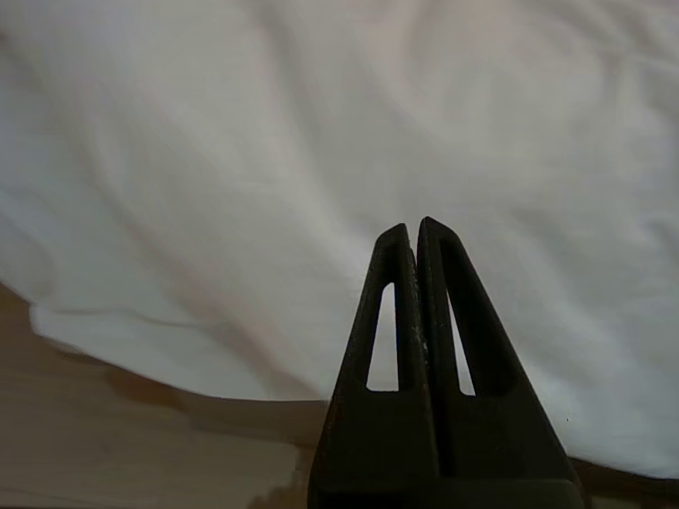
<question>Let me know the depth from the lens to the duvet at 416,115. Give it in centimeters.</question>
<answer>30.1 centimeters</answer>
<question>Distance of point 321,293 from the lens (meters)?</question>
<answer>0.289 meters</answer>
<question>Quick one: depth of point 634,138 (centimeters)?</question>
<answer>29.9 centimeters</answer>
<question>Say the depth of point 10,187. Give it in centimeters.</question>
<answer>45.7 centimeters</answer>
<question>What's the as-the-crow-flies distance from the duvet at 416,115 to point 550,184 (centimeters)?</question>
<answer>9.0 centimeters</answer>
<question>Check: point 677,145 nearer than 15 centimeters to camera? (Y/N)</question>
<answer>N</answer>
